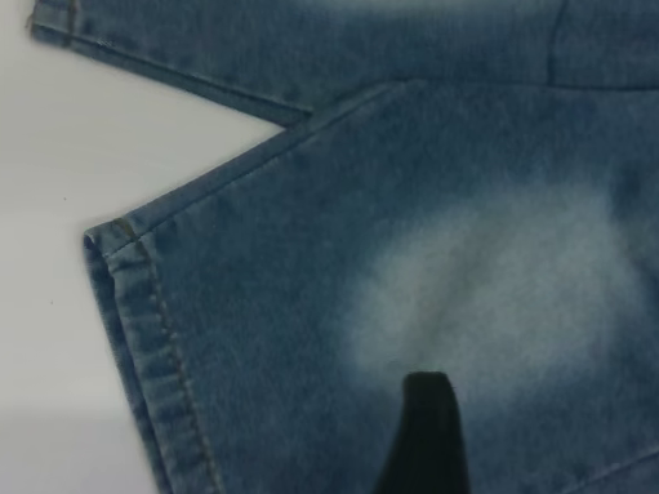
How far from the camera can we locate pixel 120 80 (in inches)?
10.71

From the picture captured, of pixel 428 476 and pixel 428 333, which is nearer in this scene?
pixel 428 476

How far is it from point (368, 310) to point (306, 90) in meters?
0.082

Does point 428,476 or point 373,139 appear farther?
point 373,139

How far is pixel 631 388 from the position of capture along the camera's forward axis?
0.290m

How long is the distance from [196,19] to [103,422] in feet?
0.459

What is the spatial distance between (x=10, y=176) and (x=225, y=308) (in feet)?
0.265

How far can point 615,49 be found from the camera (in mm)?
307

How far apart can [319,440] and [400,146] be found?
110mm

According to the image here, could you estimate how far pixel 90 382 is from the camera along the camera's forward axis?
0.257m

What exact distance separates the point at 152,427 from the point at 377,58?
153 mm

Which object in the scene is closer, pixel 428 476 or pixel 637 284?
pixel 428 476

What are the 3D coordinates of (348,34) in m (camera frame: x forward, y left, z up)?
(0.291, -0.007, 0.078)

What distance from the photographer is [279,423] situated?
26.6 centimetres

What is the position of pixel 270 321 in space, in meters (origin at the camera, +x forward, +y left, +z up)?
(0.275, 0.021, -0.026)

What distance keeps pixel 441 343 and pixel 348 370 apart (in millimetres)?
35

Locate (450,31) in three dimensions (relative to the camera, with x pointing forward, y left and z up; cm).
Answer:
(29.9, -4.6, 8.2)

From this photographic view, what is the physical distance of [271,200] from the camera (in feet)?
0.925

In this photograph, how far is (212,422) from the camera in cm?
26.1

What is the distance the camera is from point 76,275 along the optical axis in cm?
26.0

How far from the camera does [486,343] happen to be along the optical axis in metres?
0.284
